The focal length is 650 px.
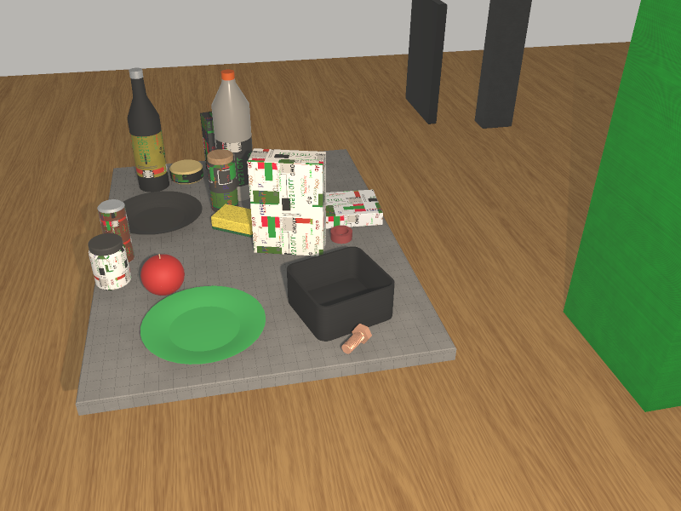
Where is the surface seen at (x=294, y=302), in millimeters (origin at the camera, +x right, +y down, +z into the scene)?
(-87, 90, 1236)

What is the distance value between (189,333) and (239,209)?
1.365 feet

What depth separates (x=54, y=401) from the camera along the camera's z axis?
2.310 m

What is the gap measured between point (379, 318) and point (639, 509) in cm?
129.4

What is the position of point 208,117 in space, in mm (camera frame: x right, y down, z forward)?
(-337, -353, 1657)

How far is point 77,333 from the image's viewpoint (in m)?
2.621

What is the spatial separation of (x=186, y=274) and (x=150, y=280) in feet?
0.378

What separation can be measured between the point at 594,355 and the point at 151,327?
6.306 feet

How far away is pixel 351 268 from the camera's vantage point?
4.346 ft

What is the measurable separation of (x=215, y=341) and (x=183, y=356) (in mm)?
69

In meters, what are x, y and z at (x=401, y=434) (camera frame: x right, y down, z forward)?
(0.206, 0.606, 2.198)

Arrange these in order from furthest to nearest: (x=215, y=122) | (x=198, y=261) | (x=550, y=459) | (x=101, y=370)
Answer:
1. (x=550, y=459)
2. (x=215, y=122)
3. (x=198, y=261)
4. (x=101, y=370)

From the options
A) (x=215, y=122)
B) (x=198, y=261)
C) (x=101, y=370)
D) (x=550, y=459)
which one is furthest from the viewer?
(x=550, y=459)

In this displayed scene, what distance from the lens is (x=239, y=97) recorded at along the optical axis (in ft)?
4.908

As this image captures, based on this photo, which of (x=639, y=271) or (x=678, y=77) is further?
(x=639, y=271)

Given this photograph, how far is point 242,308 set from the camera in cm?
123.8

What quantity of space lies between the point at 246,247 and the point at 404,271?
0.354 m

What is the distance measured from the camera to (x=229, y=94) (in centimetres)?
148.4

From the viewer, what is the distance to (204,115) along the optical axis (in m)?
1.667

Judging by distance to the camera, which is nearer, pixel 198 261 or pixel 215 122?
pixel 198 261

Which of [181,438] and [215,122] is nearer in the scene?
[215,122]

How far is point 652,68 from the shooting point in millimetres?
2057

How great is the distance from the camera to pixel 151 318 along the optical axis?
3.942ft
